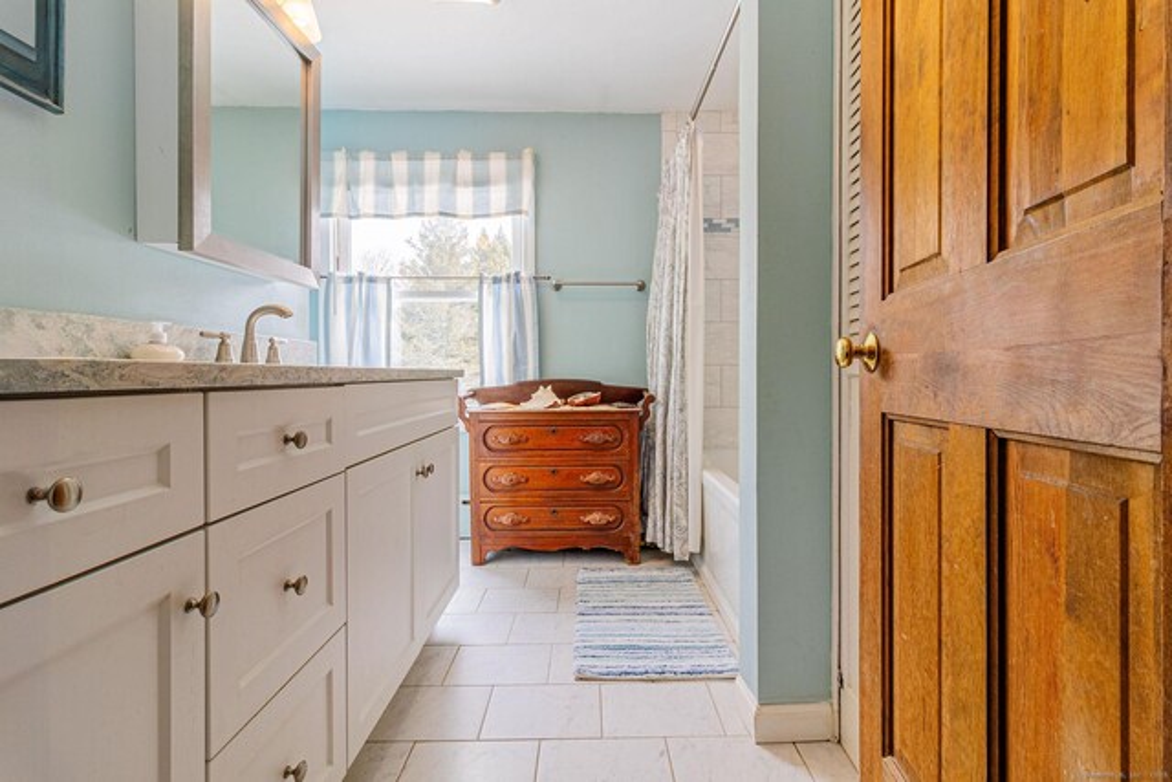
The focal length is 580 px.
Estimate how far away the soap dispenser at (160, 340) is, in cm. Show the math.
Edge pixels: (129, 353), (185, 353)
True span ≈ 12.4 cm
Span in the image = 185 − 129 = 56 px
Depth = focal length × true span ÷ span in the image = 580 × 12.4 ÷ 56 = 128.4 cm
